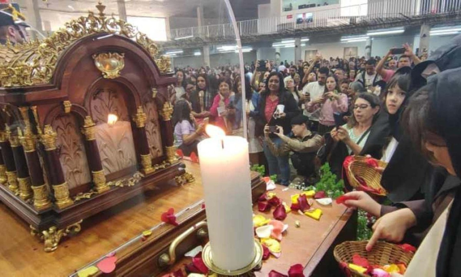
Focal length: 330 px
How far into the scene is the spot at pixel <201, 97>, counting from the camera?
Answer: 203.8 cm
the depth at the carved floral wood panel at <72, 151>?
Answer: 136.6 cm
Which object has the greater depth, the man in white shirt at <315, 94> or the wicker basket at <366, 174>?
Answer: the man in white shirt
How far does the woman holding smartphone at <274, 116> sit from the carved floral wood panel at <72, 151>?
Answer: 201.3 cm
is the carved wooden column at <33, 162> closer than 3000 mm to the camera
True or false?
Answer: true
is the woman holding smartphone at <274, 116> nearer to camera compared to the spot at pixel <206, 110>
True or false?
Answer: false
